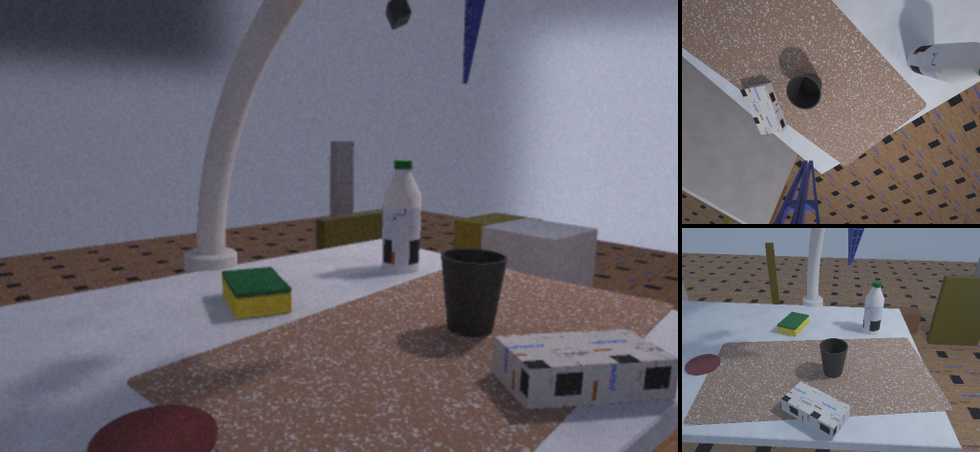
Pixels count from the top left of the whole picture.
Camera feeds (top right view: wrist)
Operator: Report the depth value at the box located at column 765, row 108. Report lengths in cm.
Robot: Looks like 36.7 cm.
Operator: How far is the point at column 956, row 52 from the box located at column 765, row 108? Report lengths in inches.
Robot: That's roughly 16.2 in.
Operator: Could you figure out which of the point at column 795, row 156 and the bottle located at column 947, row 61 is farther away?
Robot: The point at column 795, row 156 is farther.
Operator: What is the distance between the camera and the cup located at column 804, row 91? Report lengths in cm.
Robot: Approximately 36.1 cm.
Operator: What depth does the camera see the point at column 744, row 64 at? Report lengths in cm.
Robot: 36.0 cm, roughly.
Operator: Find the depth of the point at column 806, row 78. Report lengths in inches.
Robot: Depth: 14.1 in.
